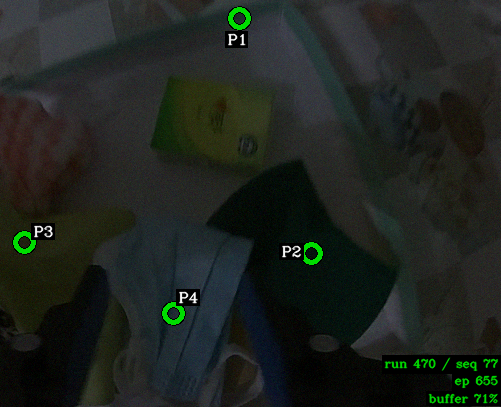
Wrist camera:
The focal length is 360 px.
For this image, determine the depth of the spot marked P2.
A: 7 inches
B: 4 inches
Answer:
A: 7 inches
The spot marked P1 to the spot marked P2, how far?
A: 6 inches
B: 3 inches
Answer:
A: 6 inches
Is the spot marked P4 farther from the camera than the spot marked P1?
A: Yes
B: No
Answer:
B: No
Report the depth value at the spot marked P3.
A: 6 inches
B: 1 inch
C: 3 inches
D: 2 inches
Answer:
A: 6 inches
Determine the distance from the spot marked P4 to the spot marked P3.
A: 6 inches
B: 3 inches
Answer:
B: 3 inches
